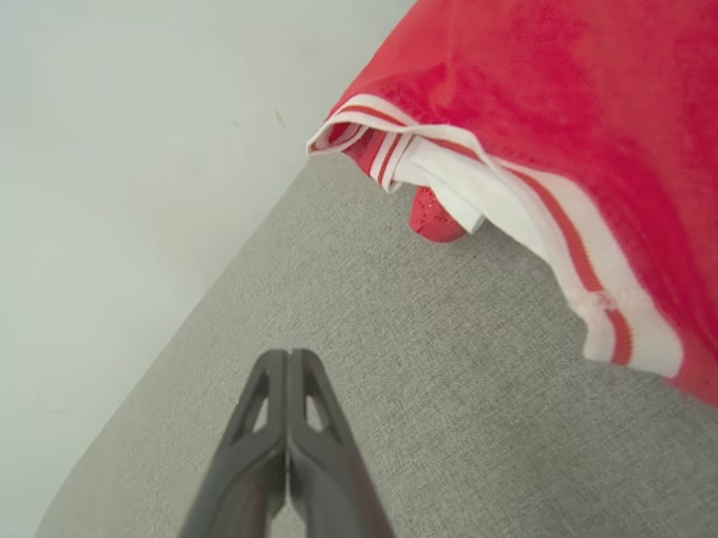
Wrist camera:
pixel (277,266) or pixel (626,424) nearer to camera

pixel (626,424)

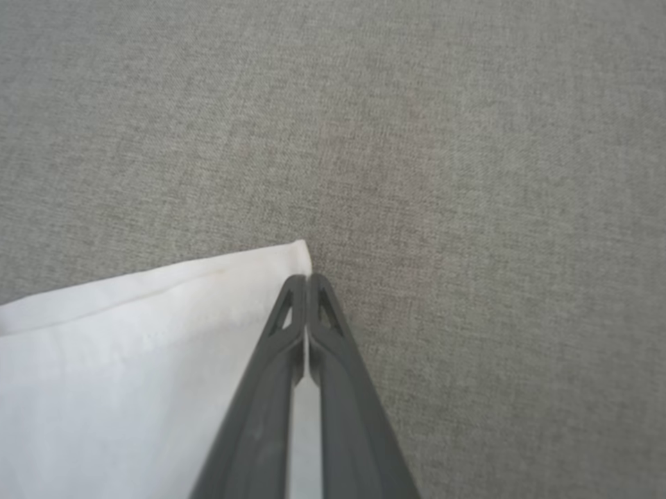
pixel (536,418) or pixel (374,123) nearer to camera

pixel (536,418)

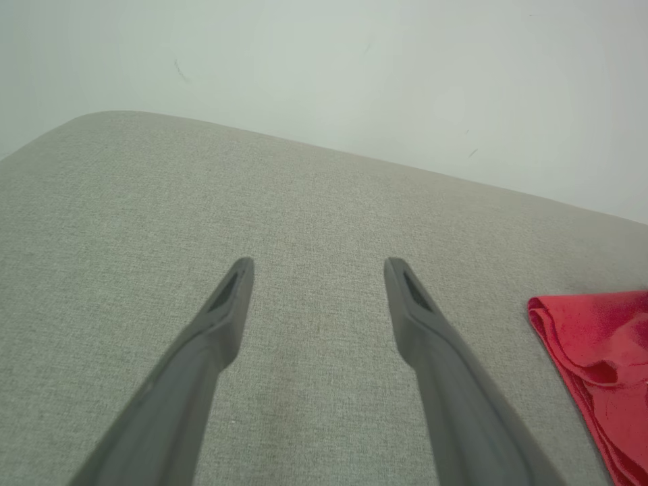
pixel (179,17) or pixel (383,324) nearer to camera

pixel (383,324)

